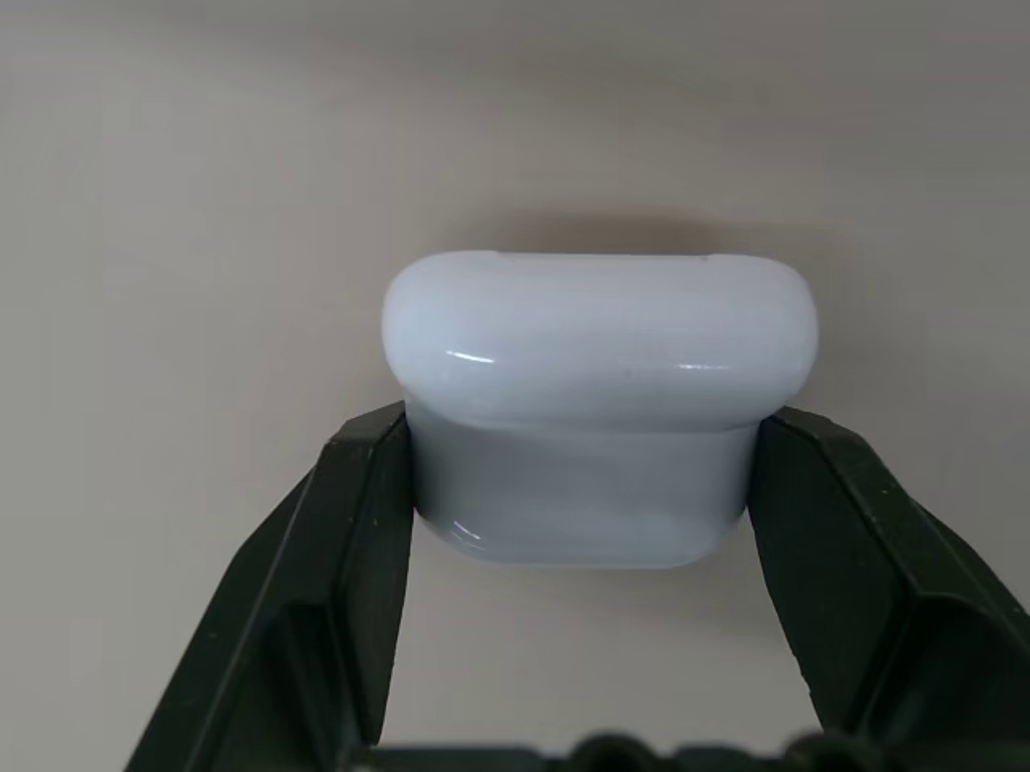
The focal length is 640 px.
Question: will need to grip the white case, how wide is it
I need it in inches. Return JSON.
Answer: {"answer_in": 1.8}

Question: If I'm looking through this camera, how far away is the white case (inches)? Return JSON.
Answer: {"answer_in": 2.9}

